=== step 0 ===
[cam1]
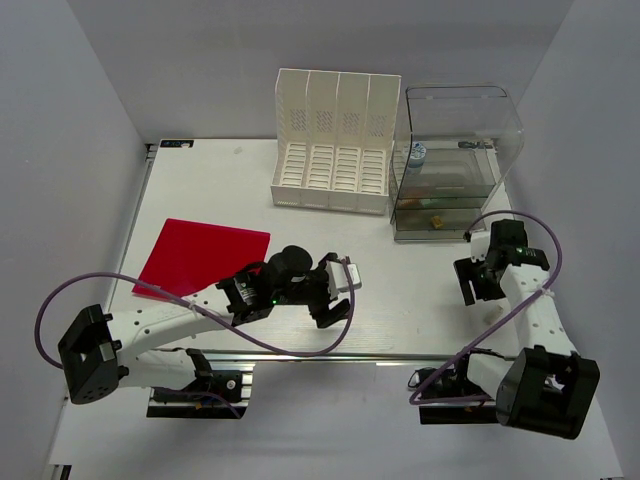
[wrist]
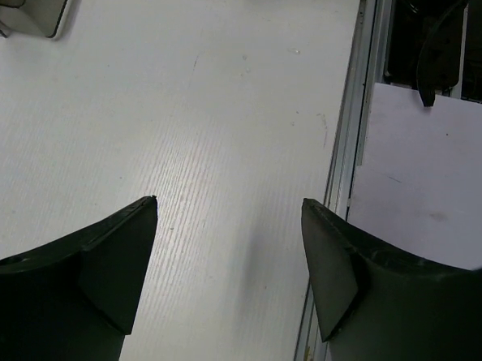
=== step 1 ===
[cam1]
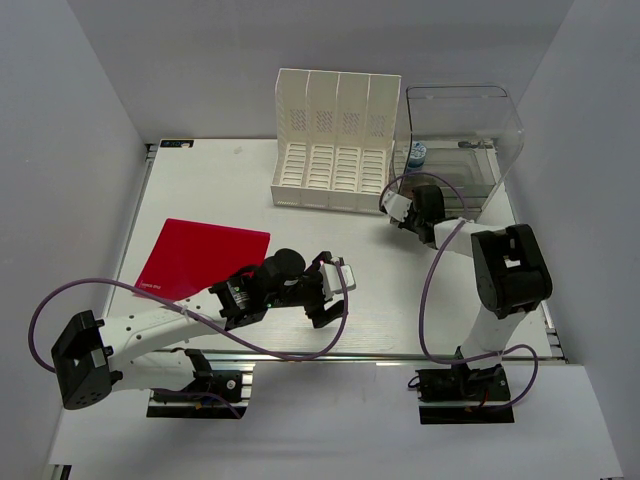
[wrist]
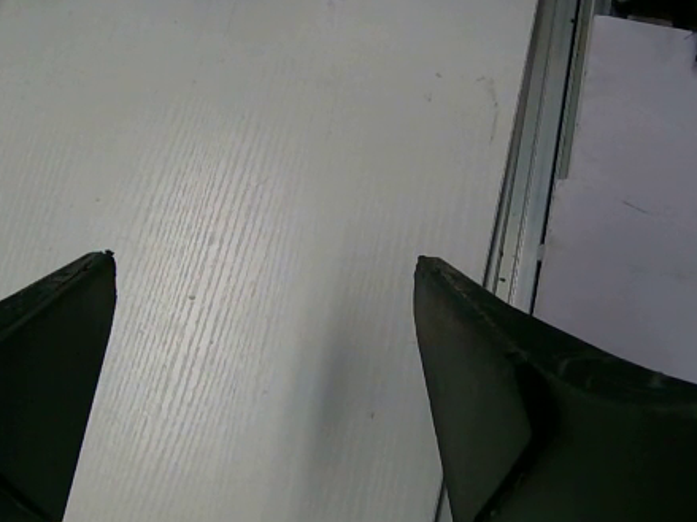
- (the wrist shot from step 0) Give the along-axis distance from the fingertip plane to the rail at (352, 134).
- 0.144m
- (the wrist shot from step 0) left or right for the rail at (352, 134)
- Right
